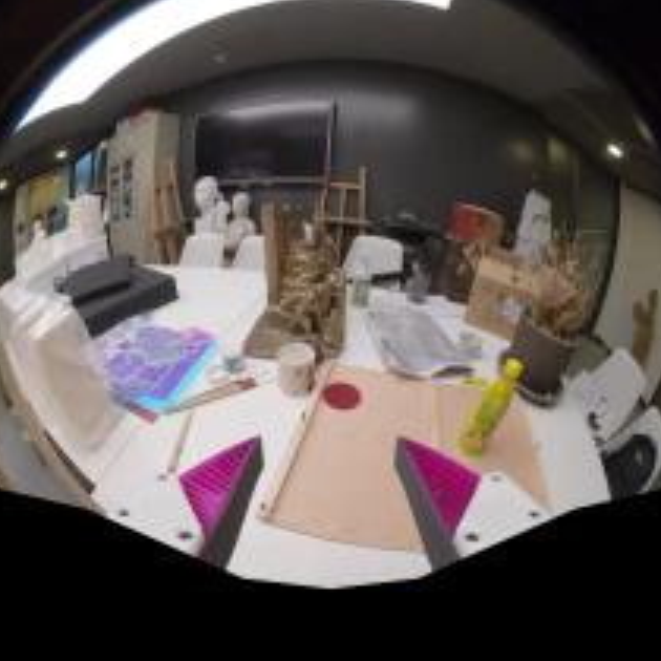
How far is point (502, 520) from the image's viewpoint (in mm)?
63

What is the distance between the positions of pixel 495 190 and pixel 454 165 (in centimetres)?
47.9

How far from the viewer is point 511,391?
0.410 metres

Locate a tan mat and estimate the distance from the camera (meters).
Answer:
[363,461], 0.479 meters

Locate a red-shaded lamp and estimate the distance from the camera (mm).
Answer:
(473, 225), 1887 mm

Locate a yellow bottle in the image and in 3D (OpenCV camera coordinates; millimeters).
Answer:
(489, 407), at (292, 139, 430)

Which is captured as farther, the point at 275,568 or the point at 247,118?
the point at 247,118

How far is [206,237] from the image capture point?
1.854m

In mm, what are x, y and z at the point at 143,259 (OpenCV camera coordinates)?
(-2141, -830, 2536)

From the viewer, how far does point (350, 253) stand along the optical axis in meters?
2.035

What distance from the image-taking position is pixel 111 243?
2496 millimetres

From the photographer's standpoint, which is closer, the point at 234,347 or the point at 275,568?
the point at 275,568

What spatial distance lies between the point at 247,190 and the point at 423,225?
1785 millimetres

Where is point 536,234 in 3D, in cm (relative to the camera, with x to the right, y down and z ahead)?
(180.3, -86.1, 178.2)

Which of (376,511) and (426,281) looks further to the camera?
(426,281)

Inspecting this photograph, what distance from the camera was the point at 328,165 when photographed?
221.0cm

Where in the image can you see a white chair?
[624,379]

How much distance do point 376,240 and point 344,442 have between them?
1.696 m

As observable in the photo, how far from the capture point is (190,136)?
2.210 metres

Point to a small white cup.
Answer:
(297, 366)

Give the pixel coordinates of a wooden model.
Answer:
(306, 288)

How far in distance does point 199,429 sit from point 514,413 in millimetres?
772

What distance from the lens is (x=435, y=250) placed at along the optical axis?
2172mm
